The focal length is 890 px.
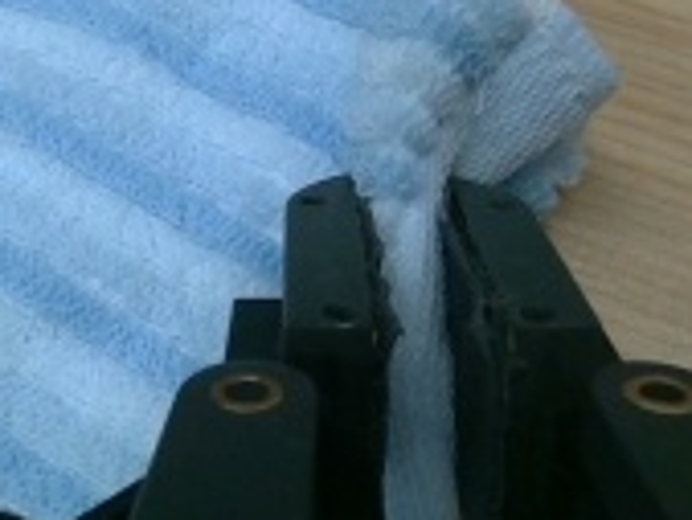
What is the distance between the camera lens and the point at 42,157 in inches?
3.89

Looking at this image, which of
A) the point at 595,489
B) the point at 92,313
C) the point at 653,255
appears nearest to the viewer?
the point at 595,489

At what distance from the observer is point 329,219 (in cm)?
8.8

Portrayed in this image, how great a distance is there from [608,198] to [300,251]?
0.050 m

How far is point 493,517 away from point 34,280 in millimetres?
52

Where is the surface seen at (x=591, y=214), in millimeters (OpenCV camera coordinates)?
(31, -6, 112)

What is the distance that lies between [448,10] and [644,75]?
45 millimetres

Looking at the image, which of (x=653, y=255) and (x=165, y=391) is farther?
(x=653, y=255)

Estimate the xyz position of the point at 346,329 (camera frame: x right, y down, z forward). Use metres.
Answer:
(0.000, 0.006, 0.074)

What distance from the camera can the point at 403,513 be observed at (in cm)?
8.2

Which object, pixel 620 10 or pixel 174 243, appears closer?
pixel 174 243

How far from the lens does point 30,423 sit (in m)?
0.088

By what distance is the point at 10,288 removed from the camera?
93 millimetres

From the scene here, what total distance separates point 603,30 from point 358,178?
0.056 meters

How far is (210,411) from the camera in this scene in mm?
66

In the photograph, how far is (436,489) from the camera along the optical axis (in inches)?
3.25

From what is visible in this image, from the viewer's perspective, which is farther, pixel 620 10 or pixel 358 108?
pixel 620 10

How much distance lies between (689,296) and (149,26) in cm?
7.4

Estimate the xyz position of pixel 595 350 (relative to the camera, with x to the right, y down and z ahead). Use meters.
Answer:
(0.020, 0.007, 0.073)

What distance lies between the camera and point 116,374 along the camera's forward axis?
0.292 ft

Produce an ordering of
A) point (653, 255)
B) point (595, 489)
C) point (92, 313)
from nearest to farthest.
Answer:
point (595, 489) < point (92, 313) < point (653, 255)

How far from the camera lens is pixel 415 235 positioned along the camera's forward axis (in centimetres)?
9.1

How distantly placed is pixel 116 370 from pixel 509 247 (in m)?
0.040
